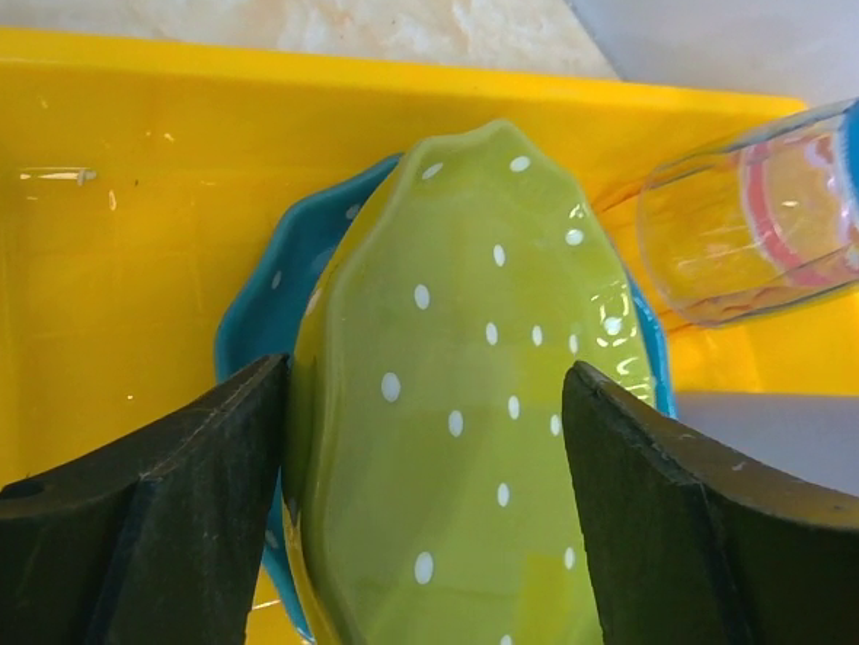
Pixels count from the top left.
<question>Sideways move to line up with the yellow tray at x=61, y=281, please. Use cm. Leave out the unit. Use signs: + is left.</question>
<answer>12</answer>
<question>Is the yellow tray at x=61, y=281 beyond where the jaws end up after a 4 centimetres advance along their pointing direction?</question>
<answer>Yes</answer>
